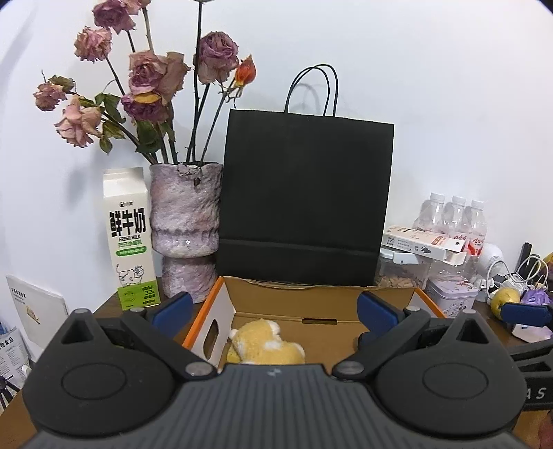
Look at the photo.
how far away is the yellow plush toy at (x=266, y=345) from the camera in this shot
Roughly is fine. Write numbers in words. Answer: Two hundred sixty-five millimetres
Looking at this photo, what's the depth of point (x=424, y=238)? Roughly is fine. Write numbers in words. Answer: Three hundred ninety-seven millimetres
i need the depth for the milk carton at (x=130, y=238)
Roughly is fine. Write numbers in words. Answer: Three hundred fifty-seven millimetres
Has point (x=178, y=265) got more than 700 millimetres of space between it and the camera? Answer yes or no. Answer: No
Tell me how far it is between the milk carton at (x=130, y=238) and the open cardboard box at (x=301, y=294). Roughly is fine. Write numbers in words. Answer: Two hundred eighty-three millimetres
